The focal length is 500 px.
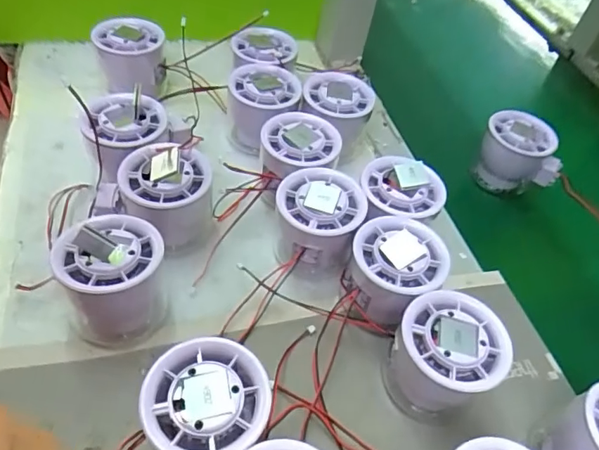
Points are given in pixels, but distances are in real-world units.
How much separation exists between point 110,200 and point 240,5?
0.611ft

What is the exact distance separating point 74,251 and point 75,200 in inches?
4.43

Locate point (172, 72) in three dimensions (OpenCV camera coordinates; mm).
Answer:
(-115, -139, 458)

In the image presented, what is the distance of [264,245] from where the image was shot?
0.36m

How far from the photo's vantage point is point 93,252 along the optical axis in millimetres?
274

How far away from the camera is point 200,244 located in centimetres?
35.2

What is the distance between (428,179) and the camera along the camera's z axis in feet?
1.11

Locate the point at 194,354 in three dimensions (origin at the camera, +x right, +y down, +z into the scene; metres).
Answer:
(-0.051, 0.063, 0.245)

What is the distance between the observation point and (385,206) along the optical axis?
324 mm

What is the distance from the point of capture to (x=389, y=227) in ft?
1.02

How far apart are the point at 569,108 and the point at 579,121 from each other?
0.074 ft

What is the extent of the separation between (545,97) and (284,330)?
56.9 cm

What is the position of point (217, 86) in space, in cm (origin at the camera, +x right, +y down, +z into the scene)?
(-7.2, -12.3, 44.6)

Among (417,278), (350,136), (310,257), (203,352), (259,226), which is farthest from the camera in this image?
(350,136)

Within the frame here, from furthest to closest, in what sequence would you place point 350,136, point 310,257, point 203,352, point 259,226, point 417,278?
point 350,136 > point 259,226 > point 310,257 > point 417,278 > point 203,352

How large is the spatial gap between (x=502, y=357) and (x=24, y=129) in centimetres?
39.5

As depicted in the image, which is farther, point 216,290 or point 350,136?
point 350,136

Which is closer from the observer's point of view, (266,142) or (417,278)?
(417,278)

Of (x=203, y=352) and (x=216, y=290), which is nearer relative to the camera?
(x=203, y=352)

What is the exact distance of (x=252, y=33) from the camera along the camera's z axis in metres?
0.45

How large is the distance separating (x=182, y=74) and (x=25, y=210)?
0.18 metres

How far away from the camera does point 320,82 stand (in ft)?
1.35

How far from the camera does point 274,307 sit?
1.060ft
